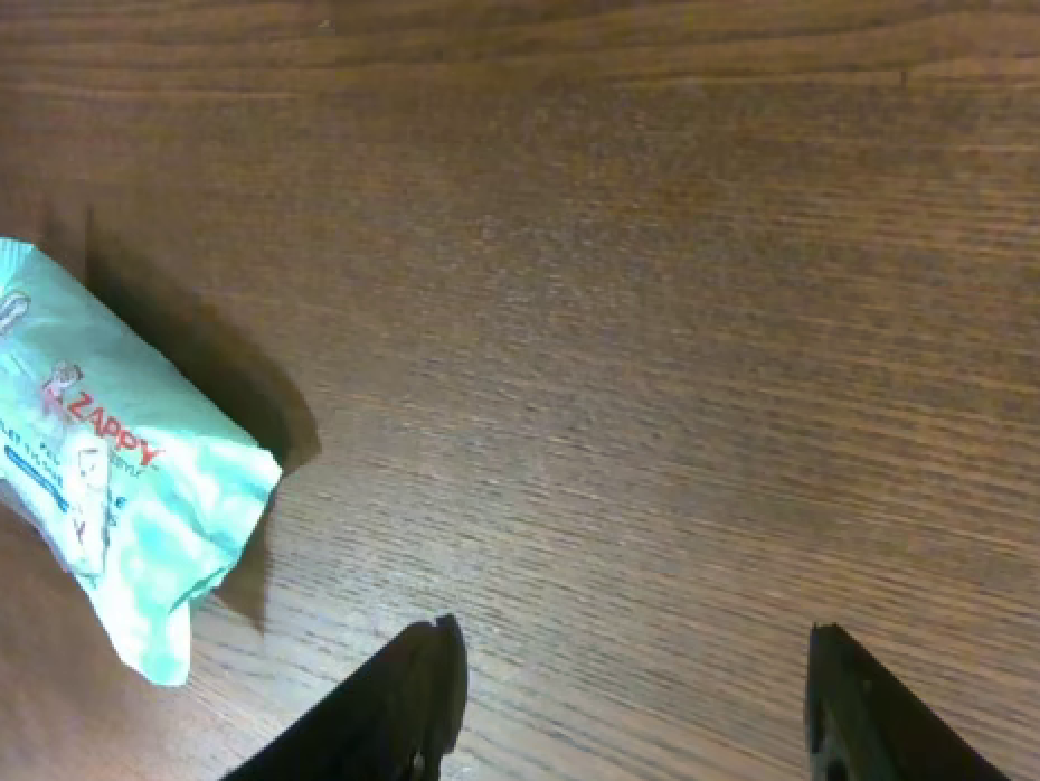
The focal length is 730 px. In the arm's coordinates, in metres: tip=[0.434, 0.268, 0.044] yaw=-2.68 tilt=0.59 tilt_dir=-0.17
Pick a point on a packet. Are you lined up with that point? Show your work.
Packet: at (97, 439)
Spot straight below the gripper: (742, 560)
Offset right in the image ≈ -0.167 m
Offset up in the image ≈ 0.014 m
Image right, in the arm's axes = (cos(yaw), sin(yaw)) = (cos(-2.68), sin(-2.68)) = (-0.895, -0.445)
Image up, in the arm's axes = (-sin(yaw), cos(yaw)) = (0.445, -0.895)
Move = offset right × image right + offset up × image up = -0.167 × (-0.895, -0.445) + 0.014 × (0.445, -0.895) = (0.156, 0.062) m
Goal = tip + move = (0.434, 0.268) + (0.156, 0.062) = (0.590, 0.330) m
Distance to move = √(0.156² + 0.062²) = 0.168 m
Lined up (within 0.02 m)? 0.168 ≥ 0.02, so no
